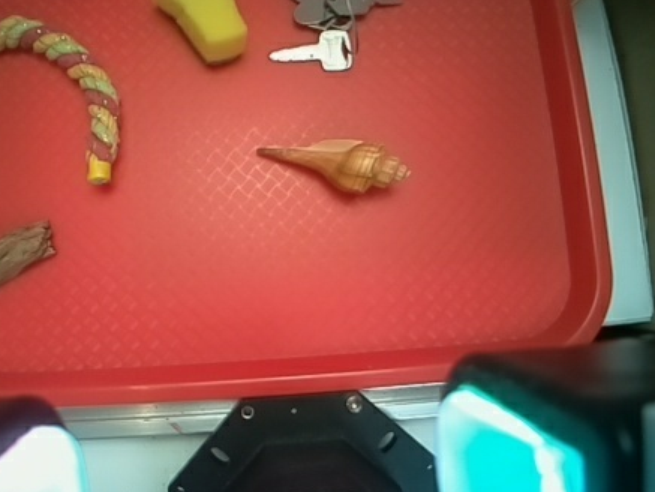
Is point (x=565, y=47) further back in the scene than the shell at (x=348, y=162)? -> yes
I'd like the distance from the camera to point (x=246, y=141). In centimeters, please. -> 29.5
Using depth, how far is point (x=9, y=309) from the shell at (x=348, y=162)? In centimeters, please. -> 21.2
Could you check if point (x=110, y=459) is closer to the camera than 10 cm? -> no
